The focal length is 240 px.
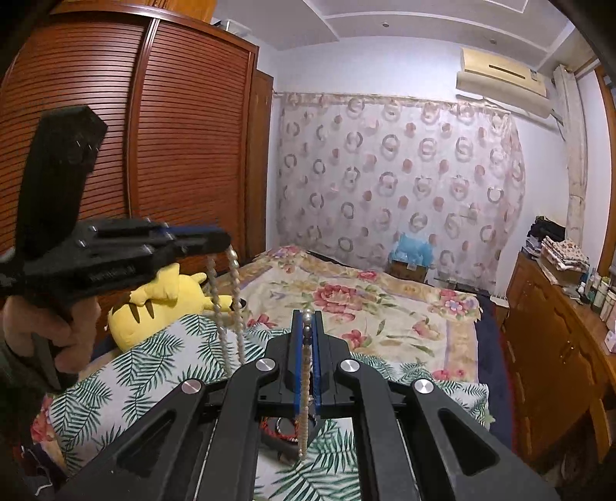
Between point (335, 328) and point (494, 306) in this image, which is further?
point (494, 306)

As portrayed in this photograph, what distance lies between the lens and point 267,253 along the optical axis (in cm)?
161.2

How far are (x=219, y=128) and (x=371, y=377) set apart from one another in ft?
4.36

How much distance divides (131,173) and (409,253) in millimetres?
1987

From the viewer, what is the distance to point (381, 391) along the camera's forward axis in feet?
0.21

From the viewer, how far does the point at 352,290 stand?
126.8cm

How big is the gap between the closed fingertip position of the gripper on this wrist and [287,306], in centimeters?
99.1

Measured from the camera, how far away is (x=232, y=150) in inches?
47.38

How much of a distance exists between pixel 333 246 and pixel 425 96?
1.67 meters

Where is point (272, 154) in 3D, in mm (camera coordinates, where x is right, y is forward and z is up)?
(-356, 2269, 1096)

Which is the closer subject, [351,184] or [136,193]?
[136,193]

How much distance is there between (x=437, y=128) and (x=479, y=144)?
377mm

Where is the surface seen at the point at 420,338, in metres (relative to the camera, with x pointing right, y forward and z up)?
(0.491, 0.901, -0.335)

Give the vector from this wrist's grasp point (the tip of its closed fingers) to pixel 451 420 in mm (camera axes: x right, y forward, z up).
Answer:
(42, -80, -11)

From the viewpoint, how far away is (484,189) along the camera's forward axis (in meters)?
1.45

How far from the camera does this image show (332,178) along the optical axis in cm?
207.1

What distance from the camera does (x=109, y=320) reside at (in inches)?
22.93

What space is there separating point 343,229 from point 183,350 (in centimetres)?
191.3

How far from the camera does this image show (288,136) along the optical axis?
6.983ft

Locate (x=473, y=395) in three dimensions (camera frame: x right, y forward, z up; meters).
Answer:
(0.534, 0.524, -0.432)

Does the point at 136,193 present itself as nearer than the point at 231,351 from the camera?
No

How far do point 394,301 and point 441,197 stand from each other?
3.640 feet

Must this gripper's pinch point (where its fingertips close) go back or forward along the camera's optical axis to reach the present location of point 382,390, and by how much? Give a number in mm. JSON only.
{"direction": "back", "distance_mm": 64}

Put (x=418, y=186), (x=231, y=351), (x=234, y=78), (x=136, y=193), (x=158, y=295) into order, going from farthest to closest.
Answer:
(x=418, y=186) > (x=234, y=78) > (x=136, y=193) > (x=158, y=295) > (x=231, y=351)

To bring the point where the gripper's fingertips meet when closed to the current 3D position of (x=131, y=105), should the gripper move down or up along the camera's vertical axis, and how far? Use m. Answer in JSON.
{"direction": "up", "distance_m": 0.655}

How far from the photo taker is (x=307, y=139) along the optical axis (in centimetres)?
205.2

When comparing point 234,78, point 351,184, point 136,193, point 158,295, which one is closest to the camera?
point 158,295
